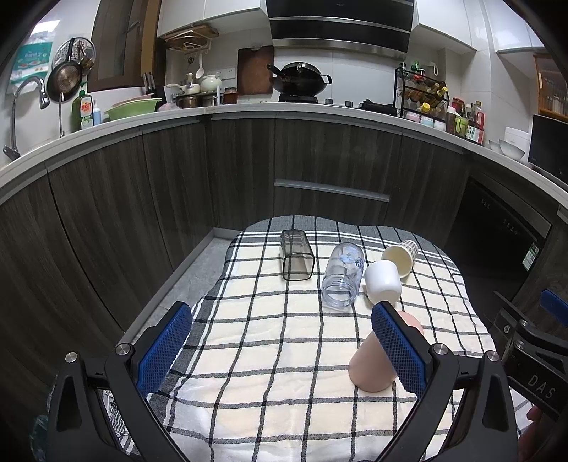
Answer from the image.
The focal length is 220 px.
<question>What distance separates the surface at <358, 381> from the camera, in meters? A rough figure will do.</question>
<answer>The z-distance from the camera to the surface at <358, 381> is 0.23 meters.</answer>
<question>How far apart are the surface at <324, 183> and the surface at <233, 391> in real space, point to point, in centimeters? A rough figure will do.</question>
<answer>Straight-line distance, the surface at <324, 183> to the surface at <233, 391>: 97 centimeters.</answer>
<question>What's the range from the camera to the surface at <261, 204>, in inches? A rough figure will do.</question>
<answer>The camera sees the surface at <261, 204> at a depth of 46 inches.</answer>
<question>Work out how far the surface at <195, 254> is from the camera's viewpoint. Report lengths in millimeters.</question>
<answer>The estimated depth of the surface at <195, 254> from the camera is 1181 millimeters.</answer>
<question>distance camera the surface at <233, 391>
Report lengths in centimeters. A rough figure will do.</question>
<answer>The range from the camera to the surface at <233, 391> is 23 centimeters.</answer>
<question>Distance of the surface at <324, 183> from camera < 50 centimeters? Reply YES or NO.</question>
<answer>NO</answer>
